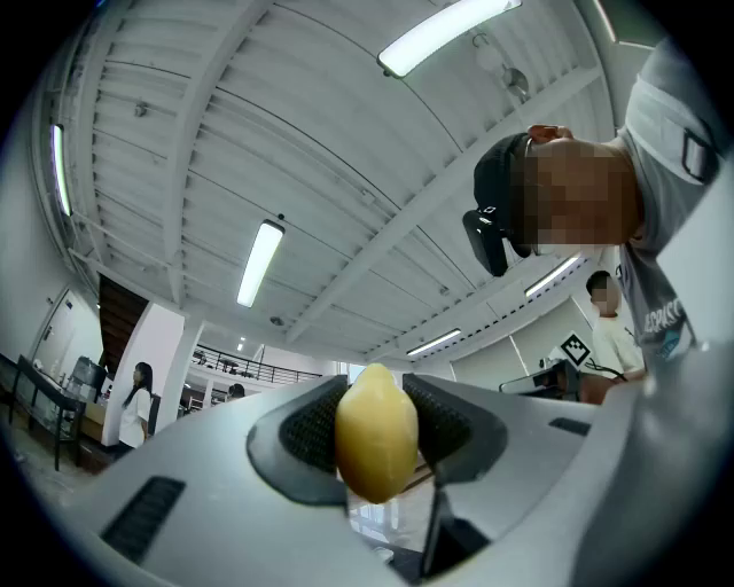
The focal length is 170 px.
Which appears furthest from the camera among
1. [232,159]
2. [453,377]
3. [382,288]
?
[453,377]

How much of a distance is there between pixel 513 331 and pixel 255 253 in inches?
195.13

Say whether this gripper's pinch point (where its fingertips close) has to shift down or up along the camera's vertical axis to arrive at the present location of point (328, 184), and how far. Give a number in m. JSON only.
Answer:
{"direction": "up", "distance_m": 0.919}

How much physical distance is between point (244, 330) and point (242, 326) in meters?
0.085

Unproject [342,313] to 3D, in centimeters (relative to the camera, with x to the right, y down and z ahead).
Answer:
(-41.3, 32.9, 258.9)

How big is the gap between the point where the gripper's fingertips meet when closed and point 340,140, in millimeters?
1465

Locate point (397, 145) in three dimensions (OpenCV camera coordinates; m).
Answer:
(0.207, -1.101, 1.056)

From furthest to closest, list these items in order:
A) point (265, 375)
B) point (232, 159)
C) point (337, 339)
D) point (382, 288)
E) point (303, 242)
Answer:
1. point (265, 375)
2. point (337, 339)
3. point (382, 288)
4. point (303, 242)
5. point (232, 159)

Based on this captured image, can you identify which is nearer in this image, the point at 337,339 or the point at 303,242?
the point at 303,242

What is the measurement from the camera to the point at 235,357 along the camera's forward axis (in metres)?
5.855

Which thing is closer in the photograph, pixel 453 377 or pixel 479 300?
pixel 479 300

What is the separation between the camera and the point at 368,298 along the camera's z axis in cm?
240.6

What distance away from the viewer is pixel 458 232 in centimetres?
168.7

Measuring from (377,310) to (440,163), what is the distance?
203.7 cm

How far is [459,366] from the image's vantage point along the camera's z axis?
4.102 m

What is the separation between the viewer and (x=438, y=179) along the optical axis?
1.229m

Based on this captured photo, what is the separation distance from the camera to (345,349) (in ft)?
12.080

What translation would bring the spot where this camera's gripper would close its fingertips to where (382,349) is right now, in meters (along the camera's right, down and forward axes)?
(0.269, 1.179, 3.496)

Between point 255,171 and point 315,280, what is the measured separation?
4.263ft

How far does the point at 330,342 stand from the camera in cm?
334.3

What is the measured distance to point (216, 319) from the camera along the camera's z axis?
2165 mm

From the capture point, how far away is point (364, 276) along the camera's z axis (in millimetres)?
2072

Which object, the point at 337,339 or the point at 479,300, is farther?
the point at 337,339

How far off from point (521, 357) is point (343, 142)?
489.0 centimetres

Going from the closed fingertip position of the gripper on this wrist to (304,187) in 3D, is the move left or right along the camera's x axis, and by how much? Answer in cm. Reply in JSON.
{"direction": "left", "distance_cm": 53.3}

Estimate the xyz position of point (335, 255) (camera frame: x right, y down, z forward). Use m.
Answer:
(-0.360, -0.390, 1.785)

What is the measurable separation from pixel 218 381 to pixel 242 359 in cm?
133.1
